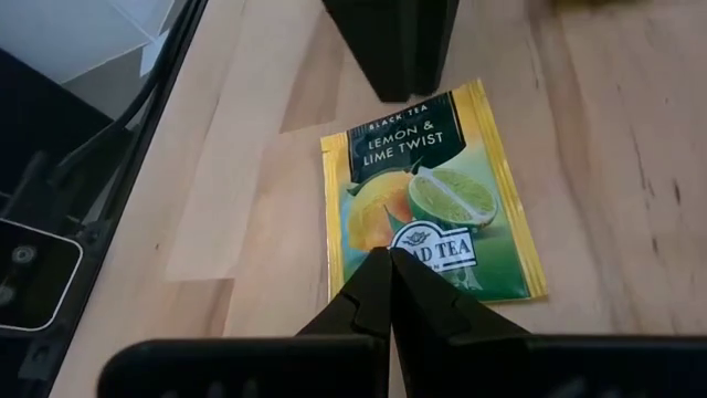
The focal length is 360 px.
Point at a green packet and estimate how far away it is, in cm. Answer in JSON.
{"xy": [421, 187], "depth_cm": 10.9}
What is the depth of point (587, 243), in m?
0.087
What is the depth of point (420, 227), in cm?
10.4
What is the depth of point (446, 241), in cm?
10.0
